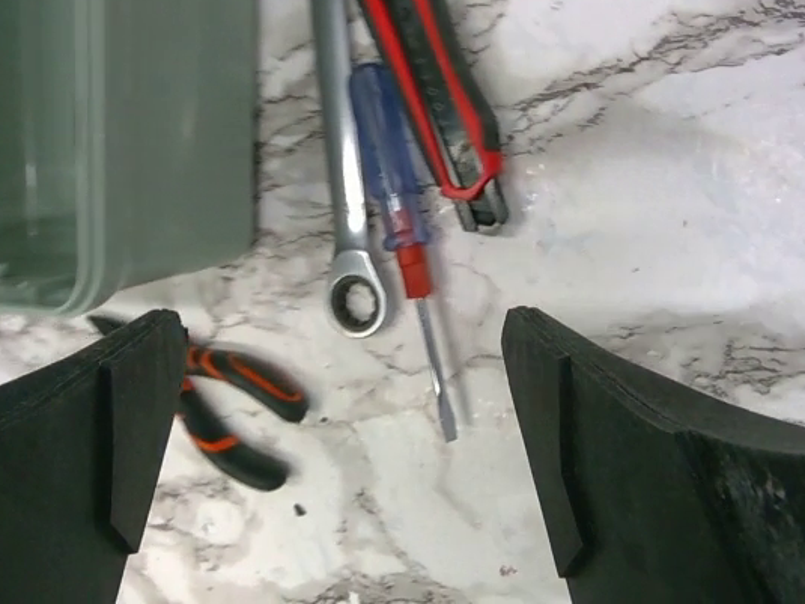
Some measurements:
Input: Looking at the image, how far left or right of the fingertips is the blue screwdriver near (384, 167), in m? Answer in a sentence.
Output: The side-to-side move that centers the gripper on the blue screwdriver near (384, 167) is 0.014 m right.
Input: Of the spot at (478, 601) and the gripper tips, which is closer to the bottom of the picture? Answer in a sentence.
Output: The spot at (478, 601) is closer to the bottom edge than the gripper tips.
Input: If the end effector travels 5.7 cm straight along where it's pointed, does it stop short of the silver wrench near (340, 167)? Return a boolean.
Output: true
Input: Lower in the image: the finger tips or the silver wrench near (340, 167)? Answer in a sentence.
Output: In the image, the finger tips appear lower than the silver wrench near (340, 167).
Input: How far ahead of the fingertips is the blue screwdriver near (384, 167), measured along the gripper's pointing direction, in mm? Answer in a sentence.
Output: The fingertips would draw level with the blue screwdriver near (384, 167) after a forward move of 110 mm.
